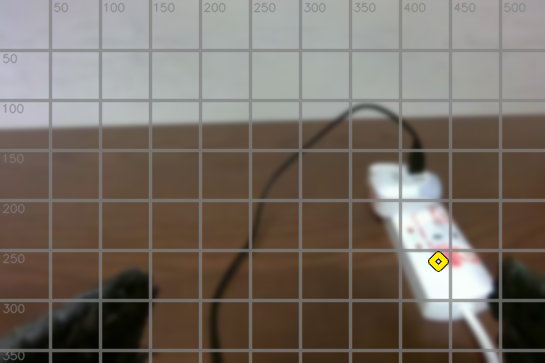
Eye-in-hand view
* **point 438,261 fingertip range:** 23 centimeters.
